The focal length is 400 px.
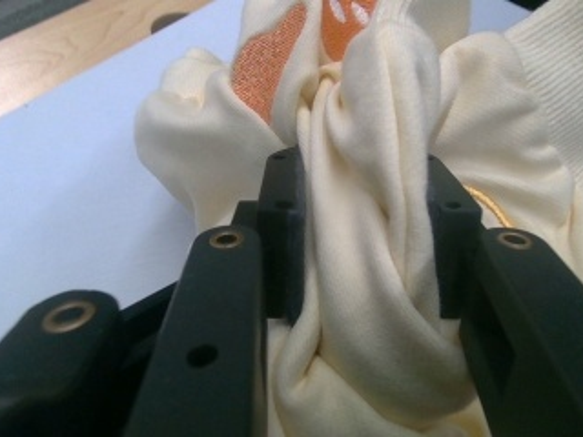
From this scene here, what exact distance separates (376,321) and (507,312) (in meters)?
0.03

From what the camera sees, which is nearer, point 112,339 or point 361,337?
point 112,339

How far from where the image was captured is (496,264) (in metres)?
0.07

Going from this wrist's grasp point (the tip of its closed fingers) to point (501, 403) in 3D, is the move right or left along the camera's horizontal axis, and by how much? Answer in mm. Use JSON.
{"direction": "right", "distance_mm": 24}

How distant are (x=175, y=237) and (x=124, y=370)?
0.557 ft

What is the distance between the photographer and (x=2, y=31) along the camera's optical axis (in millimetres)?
1261

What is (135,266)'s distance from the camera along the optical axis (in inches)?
8.69

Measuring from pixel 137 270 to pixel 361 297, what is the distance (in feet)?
0.55

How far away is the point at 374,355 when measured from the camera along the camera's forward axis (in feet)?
0.28

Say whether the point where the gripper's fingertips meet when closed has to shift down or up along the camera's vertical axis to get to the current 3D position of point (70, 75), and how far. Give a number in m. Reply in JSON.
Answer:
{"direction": "up", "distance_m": 0.106}

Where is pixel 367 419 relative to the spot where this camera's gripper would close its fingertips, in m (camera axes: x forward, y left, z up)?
(-0.020, -0.004, -0.049)

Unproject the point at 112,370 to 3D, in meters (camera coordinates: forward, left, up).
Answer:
(0.062, 0.027, -0.023)

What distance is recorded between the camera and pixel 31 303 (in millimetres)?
208

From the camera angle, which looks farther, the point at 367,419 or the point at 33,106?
the point at 33,106

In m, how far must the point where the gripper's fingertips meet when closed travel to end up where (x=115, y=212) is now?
0.17

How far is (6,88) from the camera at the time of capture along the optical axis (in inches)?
12.02

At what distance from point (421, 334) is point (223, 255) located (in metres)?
0.04

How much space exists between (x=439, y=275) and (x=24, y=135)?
0.28 meters

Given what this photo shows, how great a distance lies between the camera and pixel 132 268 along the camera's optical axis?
0.22m

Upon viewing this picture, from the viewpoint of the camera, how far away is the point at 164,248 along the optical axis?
0.23 meters

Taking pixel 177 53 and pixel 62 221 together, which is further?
pixel 177 53

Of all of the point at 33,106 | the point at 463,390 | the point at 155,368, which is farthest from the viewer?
the point at 33,106

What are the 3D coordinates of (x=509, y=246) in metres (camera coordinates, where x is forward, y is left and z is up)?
(0.075, -0.043, -0.006)

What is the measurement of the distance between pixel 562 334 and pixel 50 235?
245 millimetres

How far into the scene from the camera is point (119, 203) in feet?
0.79

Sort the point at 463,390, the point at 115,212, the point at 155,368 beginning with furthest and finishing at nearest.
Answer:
the point at 115,212, the point at 463,390, the point at 155,368

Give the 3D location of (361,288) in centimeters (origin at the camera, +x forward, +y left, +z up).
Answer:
(8.6, -1.6, -1.5)
